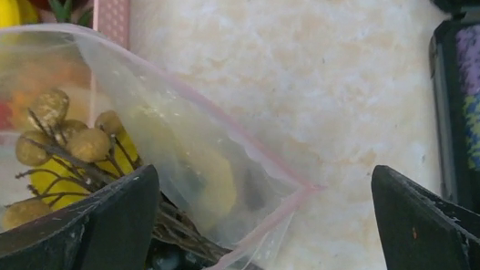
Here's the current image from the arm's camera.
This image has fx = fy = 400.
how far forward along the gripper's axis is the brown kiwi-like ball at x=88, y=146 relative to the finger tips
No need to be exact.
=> ~6 cm
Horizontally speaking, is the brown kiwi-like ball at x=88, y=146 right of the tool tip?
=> No
